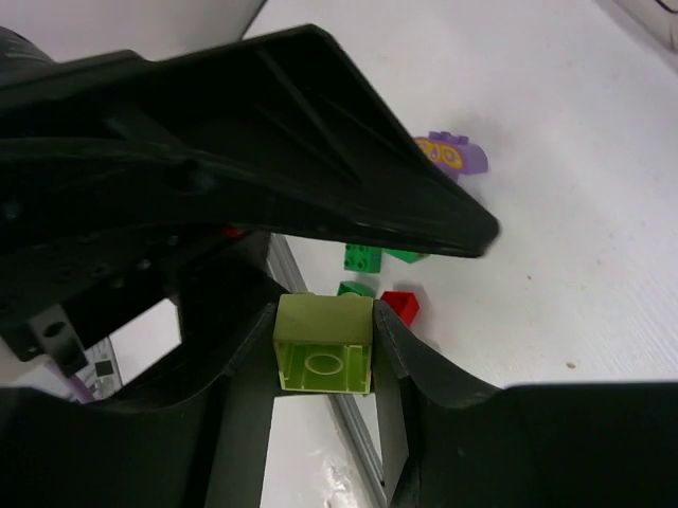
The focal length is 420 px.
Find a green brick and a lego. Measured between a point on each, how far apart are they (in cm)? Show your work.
Green brick: pixel (361, 258), depth ~ 40.8 cm
Lego: pixel (321, 332), depth ~ 13.2 cm
Offset in the image plane ~ 3.4 cm
Depth offset = 40.8 - 13.2 = 27.6 cm
Distance = sqrt(offset in the image plane**2 + depth offset**2) = sqrt(3.4**2 + 27.6**2) = 27.8 cm
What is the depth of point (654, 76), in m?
0.275
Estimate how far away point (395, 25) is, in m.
0.405
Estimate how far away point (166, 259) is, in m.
0.158
